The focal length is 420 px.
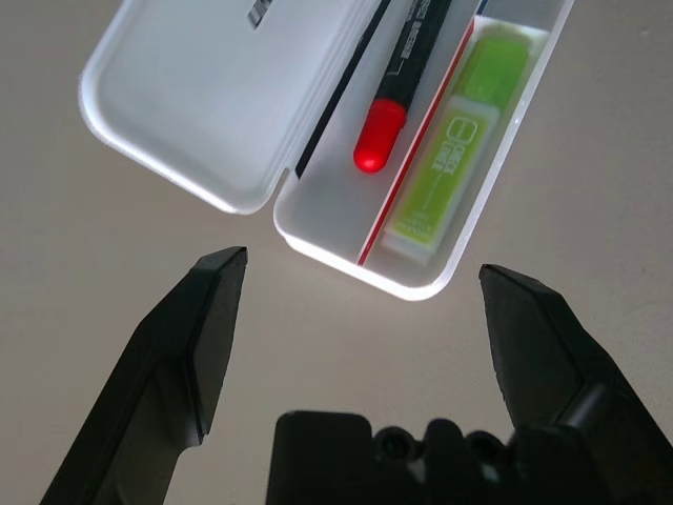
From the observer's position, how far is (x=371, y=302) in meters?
0.190

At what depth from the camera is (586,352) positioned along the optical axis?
0.263 feet

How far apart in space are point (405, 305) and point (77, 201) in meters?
0.201

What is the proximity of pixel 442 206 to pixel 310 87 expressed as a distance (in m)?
0.088

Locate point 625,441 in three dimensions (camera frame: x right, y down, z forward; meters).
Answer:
(0.049, 0.032, 0.070)

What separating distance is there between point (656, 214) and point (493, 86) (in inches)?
3.42

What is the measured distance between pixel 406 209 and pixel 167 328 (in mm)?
130

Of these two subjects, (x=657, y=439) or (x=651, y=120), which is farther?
(x=651, y=120)

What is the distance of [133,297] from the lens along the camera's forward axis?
22.1 cm

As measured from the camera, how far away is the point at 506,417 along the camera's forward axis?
0.542 feet

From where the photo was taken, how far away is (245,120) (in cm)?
18.6

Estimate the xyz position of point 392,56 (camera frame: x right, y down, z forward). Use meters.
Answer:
(0.028, -0.097, 0.204)

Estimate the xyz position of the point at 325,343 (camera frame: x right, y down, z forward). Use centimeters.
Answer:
(-0.5, 4.1, 19.1)

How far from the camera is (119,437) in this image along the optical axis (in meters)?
0.062

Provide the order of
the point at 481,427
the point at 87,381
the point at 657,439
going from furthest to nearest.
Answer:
1. the point at 87,381
2. the point at 481,427
3. the point at 657,439

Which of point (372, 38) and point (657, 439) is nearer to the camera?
point (657, 439)

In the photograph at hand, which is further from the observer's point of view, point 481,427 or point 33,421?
point 33,421

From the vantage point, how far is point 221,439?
0.628 ft

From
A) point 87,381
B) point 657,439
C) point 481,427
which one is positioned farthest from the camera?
point 87,381

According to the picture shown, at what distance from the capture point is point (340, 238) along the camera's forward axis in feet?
0.640

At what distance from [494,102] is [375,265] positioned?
0.092 meters

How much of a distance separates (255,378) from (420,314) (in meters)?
0.082

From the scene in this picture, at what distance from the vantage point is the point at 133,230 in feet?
0.761
